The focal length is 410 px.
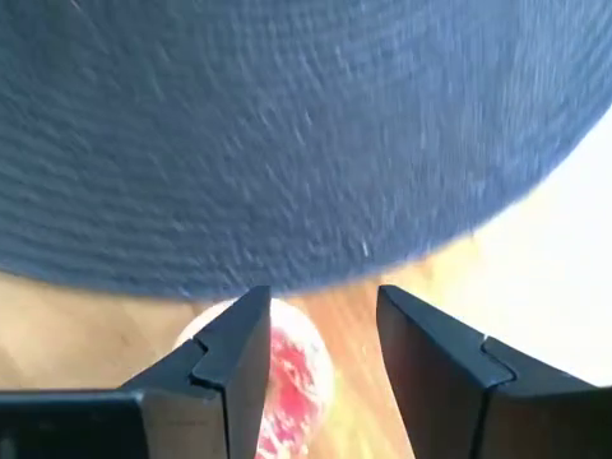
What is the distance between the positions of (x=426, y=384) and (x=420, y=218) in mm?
74

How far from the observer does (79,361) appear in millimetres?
119

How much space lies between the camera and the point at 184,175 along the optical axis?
0.13 m

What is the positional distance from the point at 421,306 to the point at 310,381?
5.4 cm

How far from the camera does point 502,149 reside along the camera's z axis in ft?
0.49

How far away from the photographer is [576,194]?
164 millimetres

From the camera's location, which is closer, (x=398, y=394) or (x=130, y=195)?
(x=398, y=394)

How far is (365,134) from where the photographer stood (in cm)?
13.9

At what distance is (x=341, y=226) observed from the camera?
13.7 cm

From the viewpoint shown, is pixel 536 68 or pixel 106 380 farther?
pixel 536 68

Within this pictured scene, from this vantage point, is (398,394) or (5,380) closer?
(398,394)

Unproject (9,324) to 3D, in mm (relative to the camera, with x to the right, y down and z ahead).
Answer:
(-85, 27, 115)

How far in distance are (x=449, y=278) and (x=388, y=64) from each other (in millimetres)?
77

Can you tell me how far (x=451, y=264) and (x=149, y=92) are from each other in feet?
0.38

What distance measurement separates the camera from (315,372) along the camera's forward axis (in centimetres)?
13.1

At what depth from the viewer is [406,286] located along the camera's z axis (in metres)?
0.14

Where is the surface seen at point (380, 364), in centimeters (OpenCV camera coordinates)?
(2.5, 4.6, 14.2)

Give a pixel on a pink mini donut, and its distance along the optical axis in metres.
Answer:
(287, 365), 0.127 metres
